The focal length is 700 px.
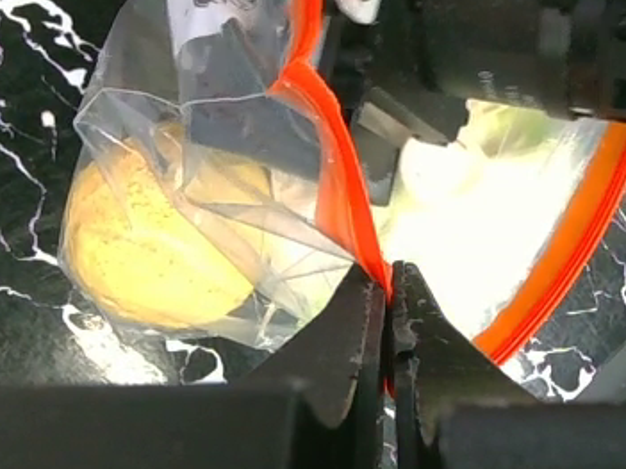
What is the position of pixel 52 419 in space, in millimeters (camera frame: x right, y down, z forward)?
(-13, 9, 36)

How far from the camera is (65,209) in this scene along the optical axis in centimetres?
27.9

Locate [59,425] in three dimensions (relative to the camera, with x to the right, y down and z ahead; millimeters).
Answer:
(-12, 9, 36)

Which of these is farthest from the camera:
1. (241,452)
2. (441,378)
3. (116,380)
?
(116,380)

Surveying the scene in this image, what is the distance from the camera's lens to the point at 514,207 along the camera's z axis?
0.863ft

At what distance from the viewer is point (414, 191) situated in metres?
0.25

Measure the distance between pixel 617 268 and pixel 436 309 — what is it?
0.27 meters

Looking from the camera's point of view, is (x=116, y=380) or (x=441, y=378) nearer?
(x=441, y=378)

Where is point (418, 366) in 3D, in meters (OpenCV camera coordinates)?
(0.014, 0.017, 0.090)

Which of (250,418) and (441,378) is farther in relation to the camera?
(441,378)

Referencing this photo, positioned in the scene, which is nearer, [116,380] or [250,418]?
[250,418]

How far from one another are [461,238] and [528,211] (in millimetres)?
31

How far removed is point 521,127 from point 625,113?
110 mm

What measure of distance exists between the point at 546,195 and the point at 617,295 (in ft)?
0.36

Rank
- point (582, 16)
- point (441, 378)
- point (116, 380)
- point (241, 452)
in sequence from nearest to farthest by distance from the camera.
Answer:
point (241, 452) < point (441, 378) < point (582, 16) < point (116, 380)

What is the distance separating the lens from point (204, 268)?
243 millimetres

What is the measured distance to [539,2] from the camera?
5.64 inches

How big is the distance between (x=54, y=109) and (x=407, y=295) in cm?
22.5

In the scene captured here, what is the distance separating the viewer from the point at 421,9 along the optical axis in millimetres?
159

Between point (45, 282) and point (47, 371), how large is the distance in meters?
0.04

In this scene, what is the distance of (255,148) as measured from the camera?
0.16 metres

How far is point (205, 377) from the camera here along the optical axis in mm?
314

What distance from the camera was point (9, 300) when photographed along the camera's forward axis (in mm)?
301
